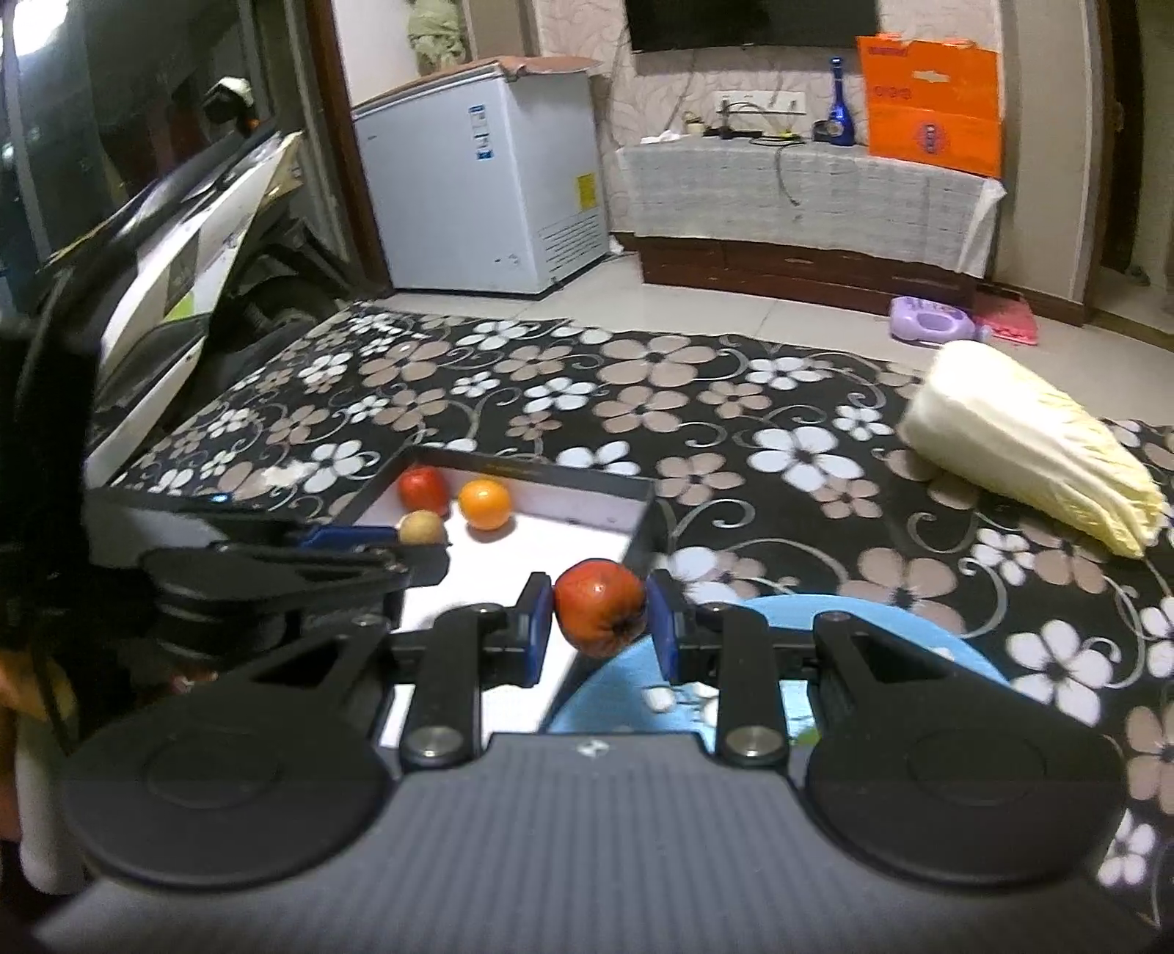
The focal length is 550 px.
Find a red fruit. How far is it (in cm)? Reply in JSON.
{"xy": [601, 607], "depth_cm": 13.3}
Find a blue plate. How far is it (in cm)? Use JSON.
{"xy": [625, 697], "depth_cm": 20.9}
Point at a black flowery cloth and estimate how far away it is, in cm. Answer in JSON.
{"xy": [789, 485], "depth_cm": 32.9}
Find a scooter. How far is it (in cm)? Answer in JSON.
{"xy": [226, 279], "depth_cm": 95.1}
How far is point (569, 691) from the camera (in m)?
0.20
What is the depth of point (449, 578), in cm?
30.3
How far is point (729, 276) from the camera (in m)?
1.72
